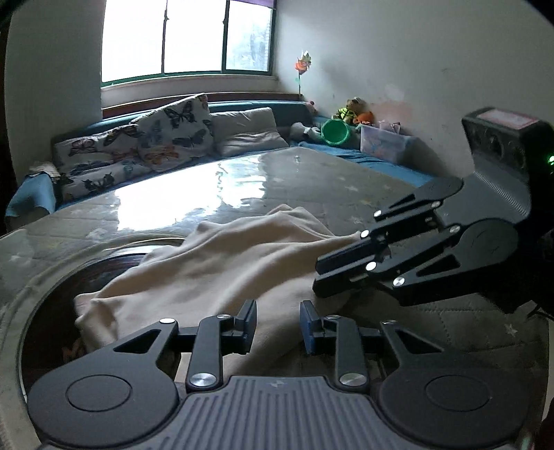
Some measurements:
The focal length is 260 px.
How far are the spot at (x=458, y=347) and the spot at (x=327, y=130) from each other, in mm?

2193

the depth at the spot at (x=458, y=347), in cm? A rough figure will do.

17

